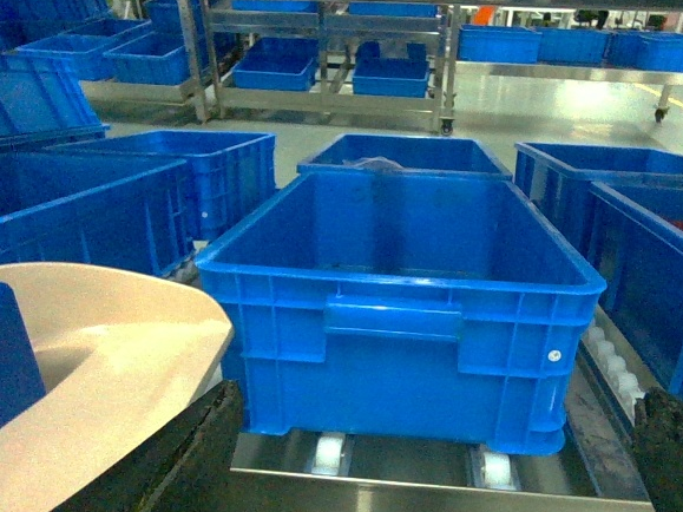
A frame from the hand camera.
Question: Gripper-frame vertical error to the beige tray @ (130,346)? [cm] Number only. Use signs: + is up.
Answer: -12.2

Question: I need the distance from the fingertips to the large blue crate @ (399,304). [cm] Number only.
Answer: 24.9

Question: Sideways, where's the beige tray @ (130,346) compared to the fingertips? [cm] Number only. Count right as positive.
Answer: -18.0

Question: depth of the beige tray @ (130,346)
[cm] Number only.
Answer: 30.7

